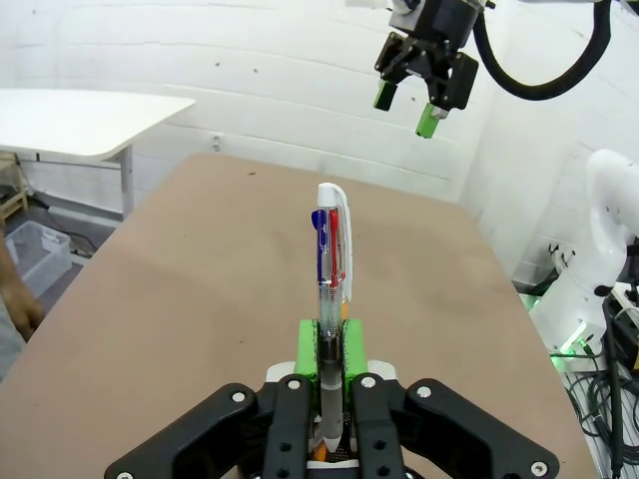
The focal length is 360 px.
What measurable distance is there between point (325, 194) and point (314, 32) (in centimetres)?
145.9

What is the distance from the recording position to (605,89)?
4.297 feet

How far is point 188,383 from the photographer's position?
278mm

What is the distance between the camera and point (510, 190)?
1.626 meters

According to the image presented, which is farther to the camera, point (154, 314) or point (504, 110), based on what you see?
point (504, 110)

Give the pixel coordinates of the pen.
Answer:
[329,270]

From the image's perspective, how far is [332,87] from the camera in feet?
4.712

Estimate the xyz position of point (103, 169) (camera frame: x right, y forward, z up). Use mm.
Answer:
(-1193, 1729, 419)

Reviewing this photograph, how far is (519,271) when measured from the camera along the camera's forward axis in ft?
6.281

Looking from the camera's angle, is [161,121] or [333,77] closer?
[161,121]

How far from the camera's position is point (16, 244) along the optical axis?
4.271 ft

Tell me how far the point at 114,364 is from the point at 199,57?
1.481m

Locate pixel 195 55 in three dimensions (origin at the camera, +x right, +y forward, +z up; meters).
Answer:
(-0.541, 1.368, 0.827)

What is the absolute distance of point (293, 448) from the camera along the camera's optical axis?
79 mm

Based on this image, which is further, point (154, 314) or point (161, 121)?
point (161, 121)

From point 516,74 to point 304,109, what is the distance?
3.207ft

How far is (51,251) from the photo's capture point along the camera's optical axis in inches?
57.15

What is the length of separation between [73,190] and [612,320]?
255.0 centimetres
